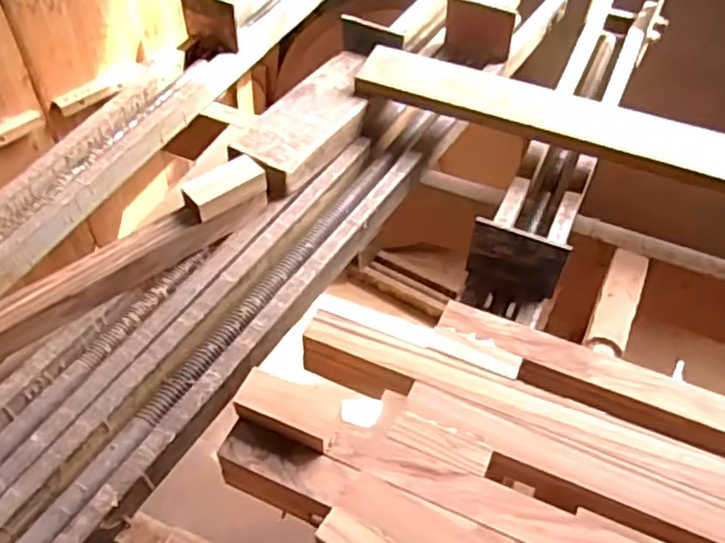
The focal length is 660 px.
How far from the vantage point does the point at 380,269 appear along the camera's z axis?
6.791ft

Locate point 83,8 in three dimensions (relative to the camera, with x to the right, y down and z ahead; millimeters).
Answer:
(-466, -437, 1124)

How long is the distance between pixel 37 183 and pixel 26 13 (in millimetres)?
290

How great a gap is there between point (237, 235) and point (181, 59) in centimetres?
48.6

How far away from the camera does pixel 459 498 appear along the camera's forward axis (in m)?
0.614

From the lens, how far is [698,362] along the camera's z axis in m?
1.859

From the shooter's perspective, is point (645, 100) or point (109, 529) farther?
point (645, 100)

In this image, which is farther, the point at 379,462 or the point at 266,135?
the point at 266,135

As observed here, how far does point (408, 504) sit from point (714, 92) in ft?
4.944

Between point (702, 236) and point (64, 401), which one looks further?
point (702, 236)

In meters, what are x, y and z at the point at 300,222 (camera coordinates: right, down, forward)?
(-0.088, -0.067, 0.944)

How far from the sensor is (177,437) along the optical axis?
0.713m

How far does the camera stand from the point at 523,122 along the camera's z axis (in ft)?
3.192

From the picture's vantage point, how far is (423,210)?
2025mm

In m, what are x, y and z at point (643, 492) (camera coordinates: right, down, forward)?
(0.263, 0.208, 0.617)

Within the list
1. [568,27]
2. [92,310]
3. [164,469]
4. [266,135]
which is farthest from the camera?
[568,27]

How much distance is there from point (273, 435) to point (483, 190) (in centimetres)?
56.3

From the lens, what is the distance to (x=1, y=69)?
1.065m

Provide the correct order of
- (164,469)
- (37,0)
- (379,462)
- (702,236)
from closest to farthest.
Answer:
(379,462) → (164,469) → (37,0) → (702,236)

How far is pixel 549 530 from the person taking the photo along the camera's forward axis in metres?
0.598

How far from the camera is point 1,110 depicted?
110.6 centimetres

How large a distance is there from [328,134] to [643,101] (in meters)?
1.057

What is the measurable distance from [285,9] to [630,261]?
82.1 centimetres
